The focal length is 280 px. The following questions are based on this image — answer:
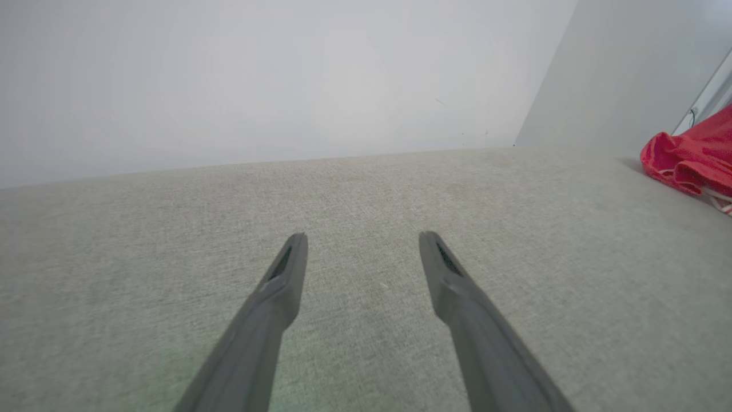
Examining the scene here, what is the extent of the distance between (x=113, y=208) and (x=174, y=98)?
19.3cm

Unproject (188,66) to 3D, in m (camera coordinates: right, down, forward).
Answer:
(-0.206, -0.152, 0.327)

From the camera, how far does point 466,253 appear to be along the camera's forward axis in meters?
0.185

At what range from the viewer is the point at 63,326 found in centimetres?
12.3

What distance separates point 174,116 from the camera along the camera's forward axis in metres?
0.347

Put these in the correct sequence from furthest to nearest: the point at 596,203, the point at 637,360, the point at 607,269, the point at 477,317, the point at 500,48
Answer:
1. the point at 500,48
2. the point at 596,203
3. the point at 607,269
4. the point at 637,360
5. the point at 477,317

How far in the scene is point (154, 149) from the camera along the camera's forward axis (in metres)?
0.356

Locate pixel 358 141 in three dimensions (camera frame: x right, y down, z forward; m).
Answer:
(-0.006, -0.091, 0.479)

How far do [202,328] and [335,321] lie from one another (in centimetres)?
6.3

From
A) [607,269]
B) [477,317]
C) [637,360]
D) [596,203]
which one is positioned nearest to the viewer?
[477,317]

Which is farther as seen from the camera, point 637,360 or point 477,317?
point 637,360

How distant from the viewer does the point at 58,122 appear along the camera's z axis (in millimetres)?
299

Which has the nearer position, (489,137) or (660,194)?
(660,194)

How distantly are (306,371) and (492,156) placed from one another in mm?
317

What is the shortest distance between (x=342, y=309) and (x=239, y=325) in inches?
3.35

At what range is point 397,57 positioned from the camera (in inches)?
17.07

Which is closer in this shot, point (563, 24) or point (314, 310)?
point (314, 310)

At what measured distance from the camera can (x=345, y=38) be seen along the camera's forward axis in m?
0.387

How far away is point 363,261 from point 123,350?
0.123 metres

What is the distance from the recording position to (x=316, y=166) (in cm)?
27.9

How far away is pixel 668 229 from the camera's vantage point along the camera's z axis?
0.242m

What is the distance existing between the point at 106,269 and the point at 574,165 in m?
0.473

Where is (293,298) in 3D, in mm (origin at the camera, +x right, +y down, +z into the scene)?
(-20, 30, 80)
